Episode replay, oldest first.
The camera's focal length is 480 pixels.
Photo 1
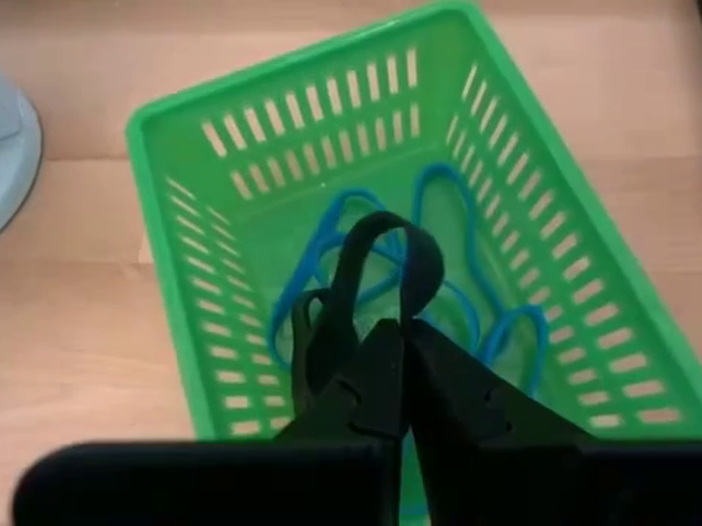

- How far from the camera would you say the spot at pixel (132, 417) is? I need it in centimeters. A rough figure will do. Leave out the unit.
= 17
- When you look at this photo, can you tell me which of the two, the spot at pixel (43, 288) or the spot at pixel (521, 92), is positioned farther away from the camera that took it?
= spot at pixel (43, 288)
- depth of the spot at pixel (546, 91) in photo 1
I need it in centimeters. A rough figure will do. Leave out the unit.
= 20
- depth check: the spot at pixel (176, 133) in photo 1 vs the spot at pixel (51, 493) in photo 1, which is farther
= spot at pixel (176, 133) in photo 1
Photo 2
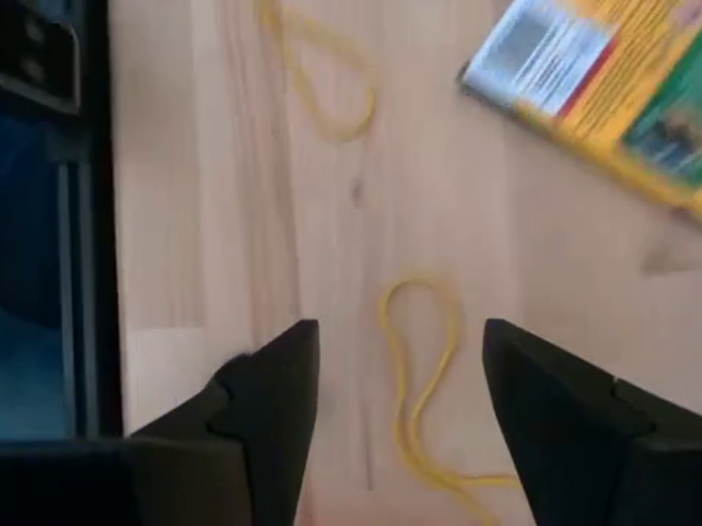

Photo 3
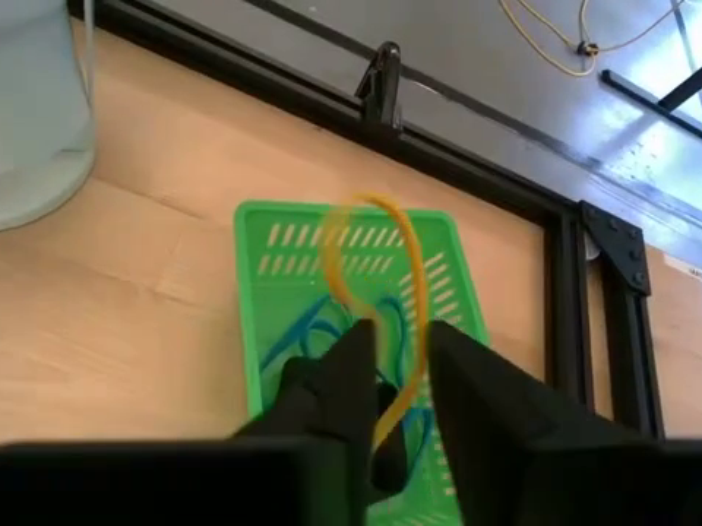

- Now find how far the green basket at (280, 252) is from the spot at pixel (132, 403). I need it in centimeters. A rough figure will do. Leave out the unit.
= 9
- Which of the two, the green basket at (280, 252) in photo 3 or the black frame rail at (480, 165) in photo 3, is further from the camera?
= black frame rail
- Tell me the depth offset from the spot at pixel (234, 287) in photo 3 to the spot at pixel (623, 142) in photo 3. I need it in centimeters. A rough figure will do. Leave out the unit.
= 183
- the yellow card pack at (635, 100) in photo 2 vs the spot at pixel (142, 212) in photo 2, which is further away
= spot at pixel (142, 212) in photo 2
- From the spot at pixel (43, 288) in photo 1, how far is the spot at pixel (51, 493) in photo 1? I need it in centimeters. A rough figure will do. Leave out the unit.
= 19
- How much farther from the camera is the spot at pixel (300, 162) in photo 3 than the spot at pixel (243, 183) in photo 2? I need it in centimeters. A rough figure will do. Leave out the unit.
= 8
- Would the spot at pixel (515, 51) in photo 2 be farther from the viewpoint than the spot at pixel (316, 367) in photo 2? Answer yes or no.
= Yes.
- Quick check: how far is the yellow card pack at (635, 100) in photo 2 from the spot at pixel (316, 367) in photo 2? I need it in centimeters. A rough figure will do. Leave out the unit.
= 16
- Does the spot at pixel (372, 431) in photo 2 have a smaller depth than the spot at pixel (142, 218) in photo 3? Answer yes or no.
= Yes.
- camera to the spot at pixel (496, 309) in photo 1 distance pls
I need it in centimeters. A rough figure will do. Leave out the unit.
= 17
